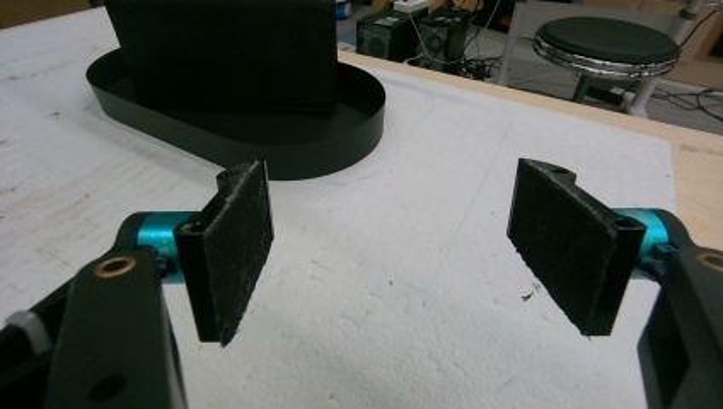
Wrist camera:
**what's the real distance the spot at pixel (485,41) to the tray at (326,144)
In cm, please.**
238.0 centimeters

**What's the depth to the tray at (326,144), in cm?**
25.4 centimeters

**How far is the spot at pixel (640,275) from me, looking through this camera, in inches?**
3.1 inches

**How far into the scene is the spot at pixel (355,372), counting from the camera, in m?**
0.164 meters

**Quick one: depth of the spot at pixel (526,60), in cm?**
209.4 centimeters

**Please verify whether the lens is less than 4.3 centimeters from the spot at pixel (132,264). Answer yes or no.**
No

